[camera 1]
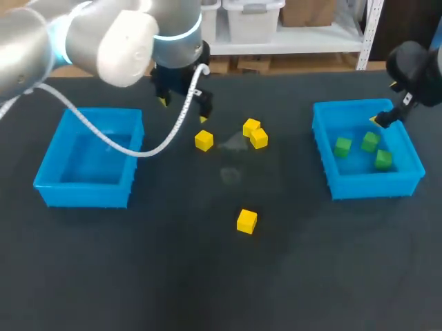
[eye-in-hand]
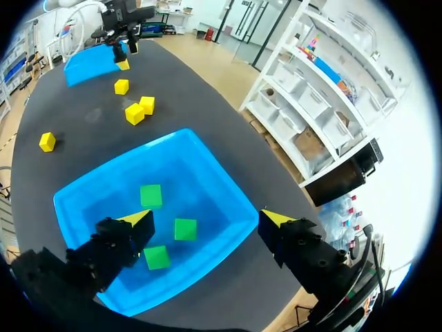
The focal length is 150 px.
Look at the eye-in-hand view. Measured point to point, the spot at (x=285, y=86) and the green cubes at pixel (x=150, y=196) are 1362 millimeters apart.
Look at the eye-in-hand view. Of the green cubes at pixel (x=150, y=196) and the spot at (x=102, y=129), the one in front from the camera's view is the green cubes at pixel (x=150, y=196).
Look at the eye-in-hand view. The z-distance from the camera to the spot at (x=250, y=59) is 2579 millimeters.
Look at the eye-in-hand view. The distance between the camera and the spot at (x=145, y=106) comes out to 271 millimeters.
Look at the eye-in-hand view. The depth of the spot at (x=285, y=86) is 1074 millimeters.
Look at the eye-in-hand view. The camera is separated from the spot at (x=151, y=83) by 349 millimeters.
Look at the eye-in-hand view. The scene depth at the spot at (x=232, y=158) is 301 millimeters.
